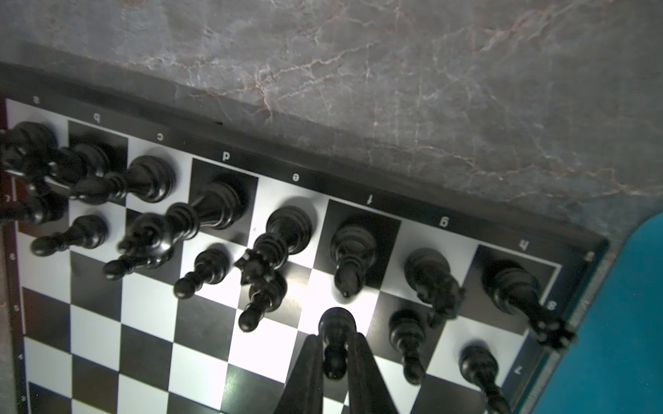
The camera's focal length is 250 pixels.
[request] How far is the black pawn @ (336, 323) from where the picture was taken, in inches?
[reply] 3.9 inches.
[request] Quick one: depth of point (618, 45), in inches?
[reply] 3.7 inches.
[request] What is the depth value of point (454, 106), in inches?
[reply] 4.2 inches.
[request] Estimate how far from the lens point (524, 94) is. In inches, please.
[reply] 4.0 inches.
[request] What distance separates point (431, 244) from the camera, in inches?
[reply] 4.1 inches.
